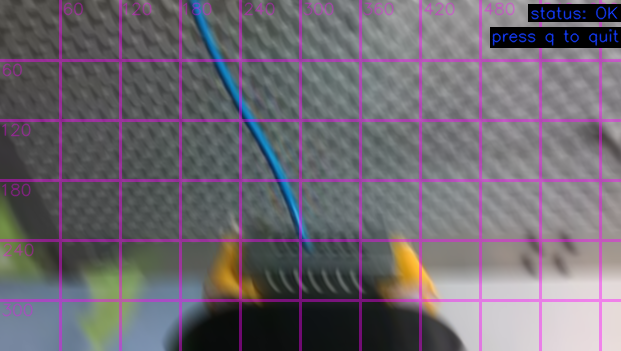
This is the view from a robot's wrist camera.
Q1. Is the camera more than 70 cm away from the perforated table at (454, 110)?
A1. nope

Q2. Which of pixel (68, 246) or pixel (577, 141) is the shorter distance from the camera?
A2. pixel (577, 141)

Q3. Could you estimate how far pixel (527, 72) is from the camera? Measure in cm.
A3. 33.4 cm

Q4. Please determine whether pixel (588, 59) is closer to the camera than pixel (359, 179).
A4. yep

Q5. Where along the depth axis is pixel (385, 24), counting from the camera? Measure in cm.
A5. 32.4 cm

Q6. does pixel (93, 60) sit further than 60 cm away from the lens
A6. nope

